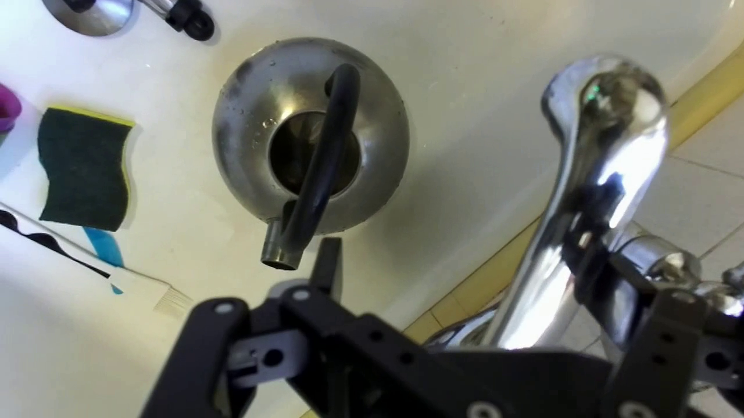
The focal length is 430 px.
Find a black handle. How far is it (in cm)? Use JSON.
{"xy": [303, 209], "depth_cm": 25.9}
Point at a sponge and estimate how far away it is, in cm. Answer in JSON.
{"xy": [81, 135], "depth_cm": 40.8}
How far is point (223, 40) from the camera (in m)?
0.42
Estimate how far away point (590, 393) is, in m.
0.08
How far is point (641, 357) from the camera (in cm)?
8.4
